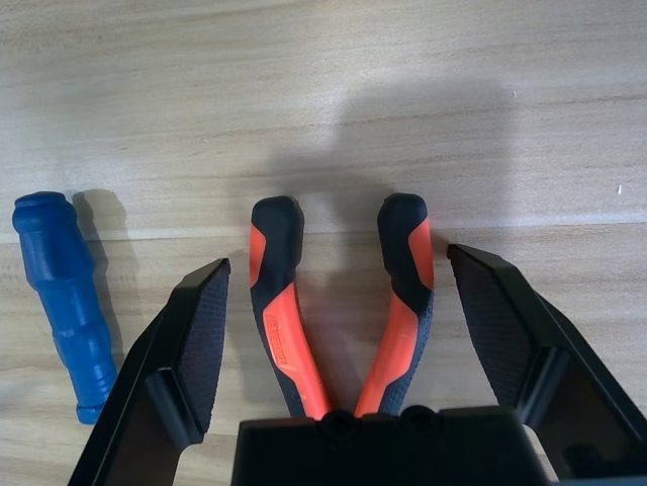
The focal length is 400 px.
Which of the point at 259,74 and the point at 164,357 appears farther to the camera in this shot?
the point at 259,74

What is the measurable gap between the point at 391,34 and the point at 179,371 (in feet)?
0.361

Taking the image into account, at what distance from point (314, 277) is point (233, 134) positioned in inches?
2.24

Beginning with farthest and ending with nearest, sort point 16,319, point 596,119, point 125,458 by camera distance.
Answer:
point 16,319 → point 596,119 → point 125,458

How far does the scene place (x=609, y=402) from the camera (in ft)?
0.216

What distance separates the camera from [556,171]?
0.384ft

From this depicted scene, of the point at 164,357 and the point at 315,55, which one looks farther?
the point at 315,55

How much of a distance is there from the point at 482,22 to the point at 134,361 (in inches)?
5.04

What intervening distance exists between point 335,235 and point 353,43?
0.061 meters

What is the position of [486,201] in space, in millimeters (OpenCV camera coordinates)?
(52, -13, 122)

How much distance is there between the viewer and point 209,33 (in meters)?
0.131

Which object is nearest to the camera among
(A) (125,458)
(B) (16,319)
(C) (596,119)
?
(A) (125,458)

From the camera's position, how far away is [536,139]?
0.117 meters

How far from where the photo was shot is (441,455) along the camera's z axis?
0.059m

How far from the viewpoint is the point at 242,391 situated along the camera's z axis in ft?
0.500

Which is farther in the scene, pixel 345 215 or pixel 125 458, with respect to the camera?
pixel 345 215

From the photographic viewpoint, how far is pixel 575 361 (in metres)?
0.074

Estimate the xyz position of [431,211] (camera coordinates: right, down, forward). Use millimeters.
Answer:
(36, -10, 127)

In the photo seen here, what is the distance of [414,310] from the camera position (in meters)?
0.124

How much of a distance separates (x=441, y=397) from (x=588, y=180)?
0.084 m

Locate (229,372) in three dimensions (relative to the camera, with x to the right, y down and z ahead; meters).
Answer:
(-0.034, 0.049, 0.152)

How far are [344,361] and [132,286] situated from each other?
0.086 meters

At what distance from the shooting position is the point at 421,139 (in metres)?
0.123
